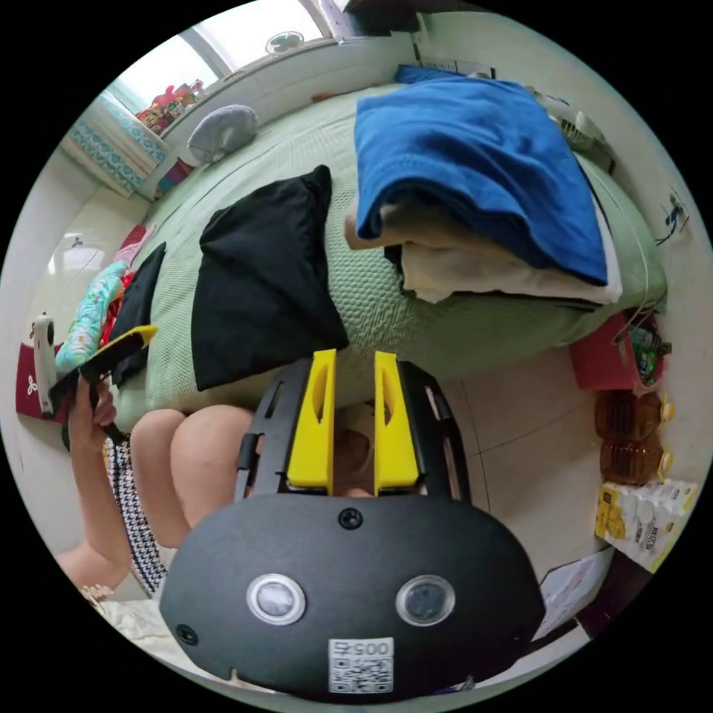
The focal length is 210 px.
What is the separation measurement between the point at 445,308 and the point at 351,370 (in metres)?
0.123

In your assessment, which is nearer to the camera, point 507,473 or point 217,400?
point 217,400

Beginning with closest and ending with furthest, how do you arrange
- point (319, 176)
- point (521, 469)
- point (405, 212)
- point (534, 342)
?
point (405, 212), point (534, 342), point (319, 176), point (521, 469)

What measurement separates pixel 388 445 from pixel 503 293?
20.9cm

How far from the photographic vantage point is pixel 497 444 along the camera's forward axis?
54.4cm

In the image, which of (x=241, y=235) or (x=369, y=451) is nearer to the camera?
(x=241, y=235)

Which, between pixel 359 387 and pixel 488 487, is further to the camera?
pixel 488 487

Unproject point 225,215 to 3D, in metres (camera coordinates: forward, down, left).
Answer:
(0.257, -0.246, 0.225)

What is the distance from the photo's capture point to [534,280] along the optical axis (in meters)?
0.122

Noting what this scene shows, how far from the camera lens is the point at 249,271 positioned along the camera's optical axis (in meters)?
0.242

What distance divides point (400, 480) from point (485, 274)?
14.7cm

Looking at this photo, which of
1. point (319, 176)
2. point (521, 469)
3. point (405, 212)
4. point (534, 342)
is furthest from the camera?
point (521, 469)

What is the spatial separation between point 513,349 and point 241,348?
0.335 metres

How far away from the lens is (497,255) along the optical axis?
0.115 m

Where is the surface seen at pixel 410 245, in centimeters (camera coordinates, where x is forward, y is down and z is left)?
(12.7, -7.9, -3.6)

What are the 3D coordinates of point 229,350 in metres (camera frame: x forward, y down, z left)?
(0.238, -0.013, 0.166)

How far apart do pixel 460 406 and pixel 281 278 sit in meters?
0.616

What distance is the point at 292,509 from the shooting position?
4.5 cm

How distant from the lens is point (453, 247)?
12.1cm

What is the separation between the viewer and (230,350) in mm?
237

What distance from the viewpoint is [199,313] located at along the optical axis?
26.2 centimetres

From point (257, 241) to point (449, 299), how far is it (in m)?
0.262

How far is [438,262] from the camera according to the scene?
0.128m
